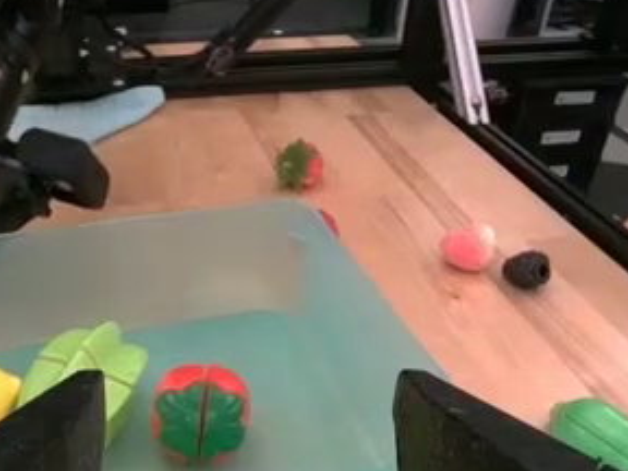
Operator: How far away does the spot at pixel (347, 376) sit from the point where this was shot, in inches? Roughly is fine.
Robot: 14 in.
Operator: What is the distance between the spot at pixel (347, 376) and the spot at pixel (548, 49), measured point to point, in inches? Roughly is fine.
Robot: About 23 in.
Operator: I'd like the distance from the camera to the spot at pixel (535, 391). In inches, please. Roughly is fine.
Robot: 15 in, roughly.
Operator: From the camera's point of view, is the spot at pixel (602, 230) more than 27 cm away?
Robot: yes
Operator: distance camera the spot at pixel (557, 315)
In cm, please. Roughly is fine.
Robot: Looks like 44 cm.
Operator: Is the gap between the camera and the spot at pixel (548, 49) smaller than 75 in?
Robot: yes
